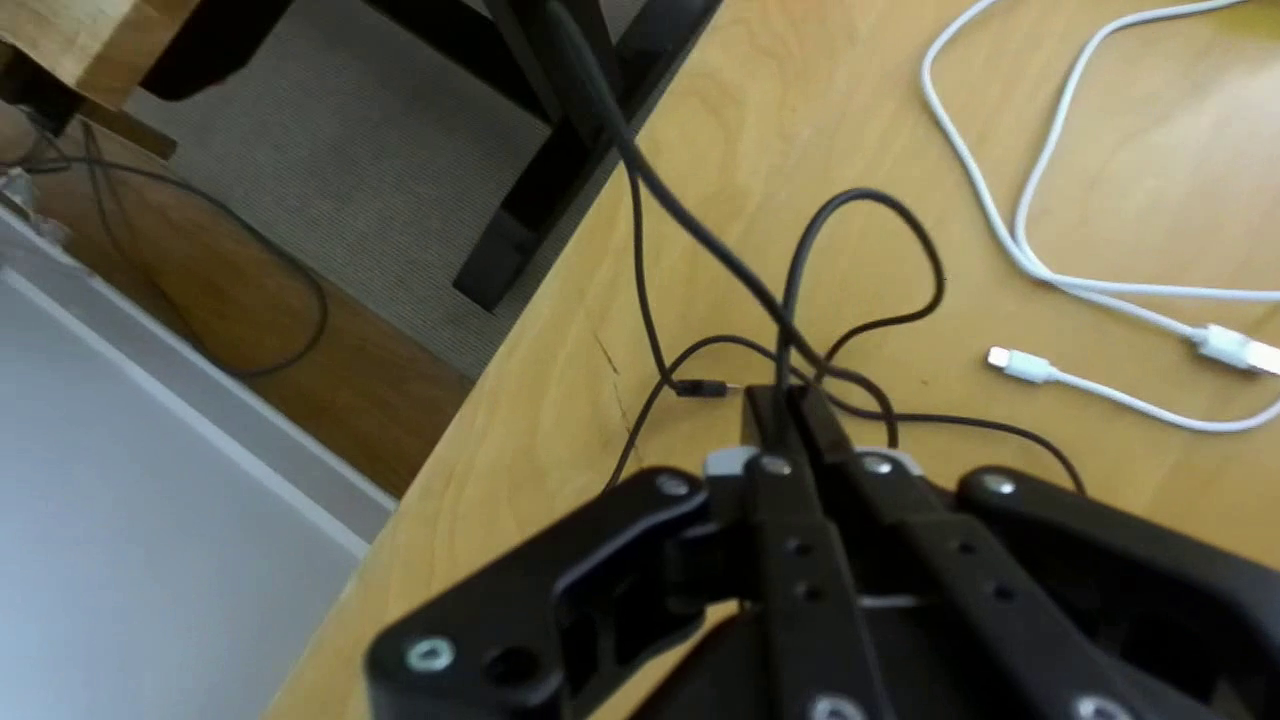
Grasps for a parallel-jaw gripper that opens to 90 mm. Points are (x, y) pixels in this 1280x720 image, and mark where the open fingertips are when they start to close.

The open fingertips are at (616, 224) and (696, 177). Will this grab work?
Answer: Yes

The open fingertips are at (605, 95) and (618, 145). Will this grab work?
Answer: No

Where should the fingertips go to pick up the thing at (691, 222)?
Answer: [[590, 169], [660, 127]]

